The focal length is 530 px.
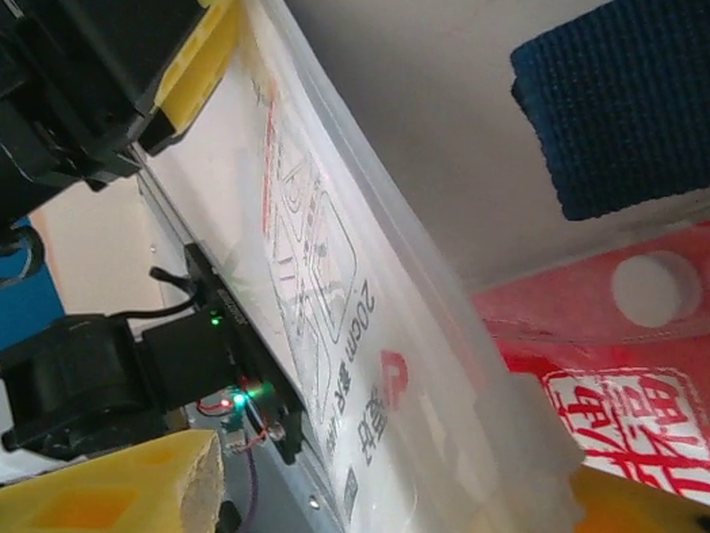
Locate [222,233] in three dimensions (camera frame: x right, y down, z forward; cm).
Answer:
(-9.0, -2.2, 35.9)

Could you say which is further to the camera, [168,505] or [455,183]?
[455,183]

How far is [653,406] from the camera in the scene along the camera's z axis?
101 mm

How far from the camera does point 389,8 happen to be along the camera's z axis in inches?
5.59

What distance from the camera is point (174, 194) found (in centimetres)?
46.4

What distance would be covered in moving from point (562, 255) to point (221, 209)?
26.6cm

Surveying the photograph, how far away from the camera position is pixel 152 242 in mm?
667

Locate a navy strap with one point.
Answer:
(646, 87)

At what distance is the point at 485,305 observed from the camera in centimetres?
13.9

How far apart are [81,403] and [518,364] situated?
0.28m

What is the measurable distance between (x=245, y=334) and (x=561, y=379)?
0.894 ft

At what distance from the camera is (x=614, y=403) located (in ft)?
0.35

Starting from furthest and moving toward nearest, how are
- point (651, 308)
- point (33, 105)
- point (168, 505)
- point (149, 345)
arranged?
point (149, 345) → point (33, 105) → point (651, 308) → point (168, 505)

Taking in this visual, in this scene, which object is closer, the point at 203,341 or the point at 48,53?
the point at 48,53

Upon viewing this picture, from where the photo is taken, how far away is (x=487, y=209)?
0.437 feet

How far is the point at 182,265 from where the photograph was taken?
0.53m

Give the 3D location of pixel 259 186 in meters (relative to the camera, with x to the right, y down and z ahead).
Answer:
(-0.049, -0.041, 0.269)

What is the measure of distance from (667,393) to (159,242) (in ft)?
1.97

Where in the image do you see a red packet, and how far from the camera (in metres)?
(659,388), 0.099 metres
